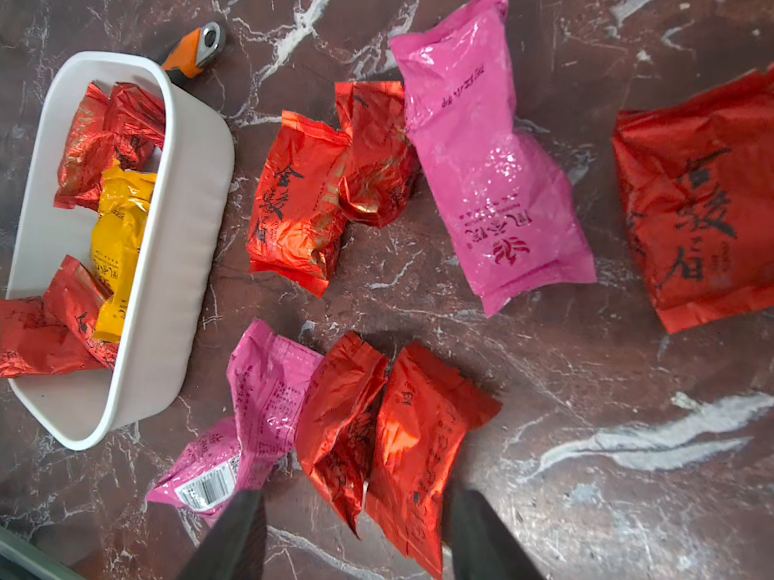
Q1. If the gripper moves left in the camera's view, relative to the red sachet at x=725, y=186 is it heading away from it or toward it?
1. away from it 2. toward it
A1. 1.

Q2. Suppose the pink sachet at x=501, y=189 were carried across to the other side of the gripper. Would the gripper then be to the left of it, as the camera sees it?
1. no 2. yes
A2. 1.

